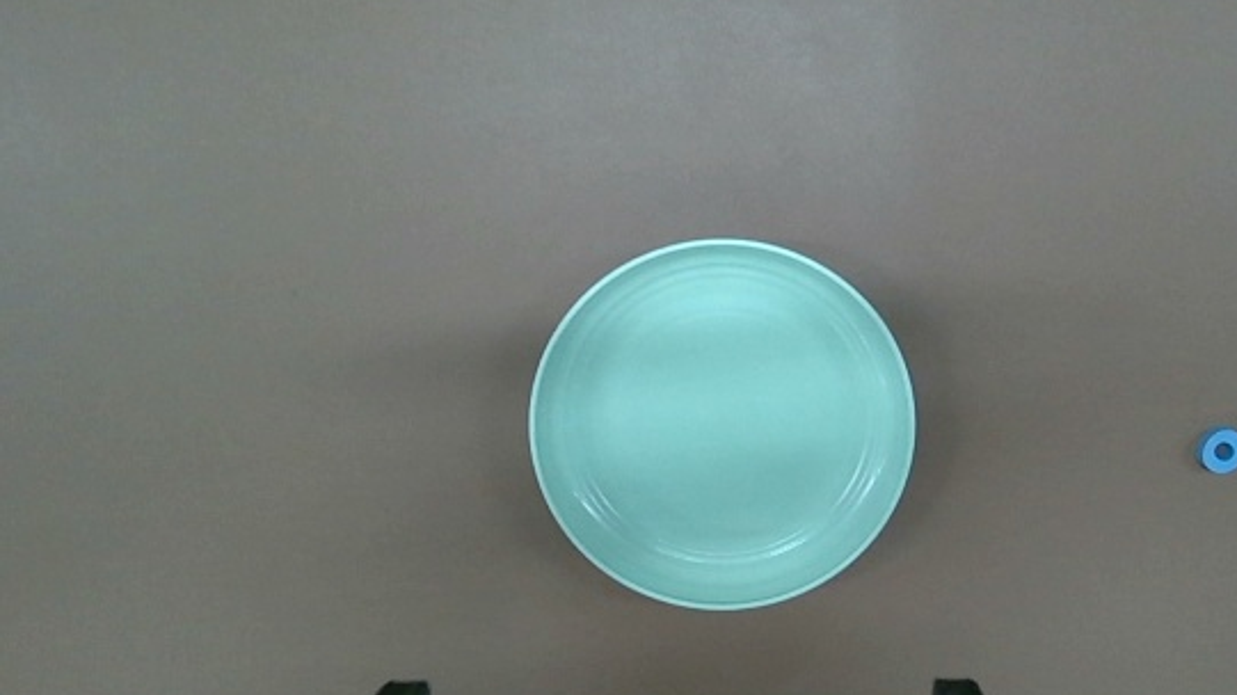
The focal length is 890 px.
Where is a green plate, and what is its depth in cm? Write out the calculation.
Location: (723, 403)
Edge pixels: (531, 425), (913, 425)
Size in pixels = 913 - 531 = 382 px
True size: about 19.7 cm
Depth = focal length * true size / size in pixels = 890 * 19.7 / 382 = 45.9 cm
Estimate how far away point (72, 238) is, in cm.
44.9
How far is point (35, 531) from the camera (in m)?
0.481
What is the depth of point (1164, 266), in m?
0.468
